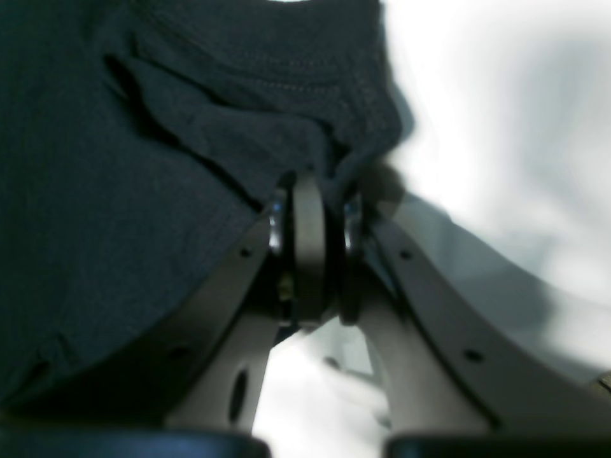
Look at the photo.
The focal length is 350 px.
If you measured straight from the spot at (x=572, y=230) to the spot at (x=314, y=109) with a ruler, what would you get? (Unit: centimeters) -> My estimate is 8.5 cm.
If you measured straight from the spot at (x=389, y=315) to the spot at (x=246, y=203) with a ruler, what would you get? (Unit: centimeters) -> My estimate is 8.3 cm.
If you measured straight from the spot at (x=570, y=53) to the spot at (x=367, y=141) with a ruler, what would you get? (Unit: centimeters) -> My estimate is 5.6 cm.
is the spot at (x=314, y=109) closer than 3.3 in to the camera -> No.
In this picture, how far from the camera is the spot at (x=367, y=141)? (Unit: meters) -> The camera is 0.108 m from the spot at (x=367, y=141).
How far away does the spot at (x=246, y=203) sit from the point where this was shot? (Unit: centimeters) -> Maybe 14.1 cm.
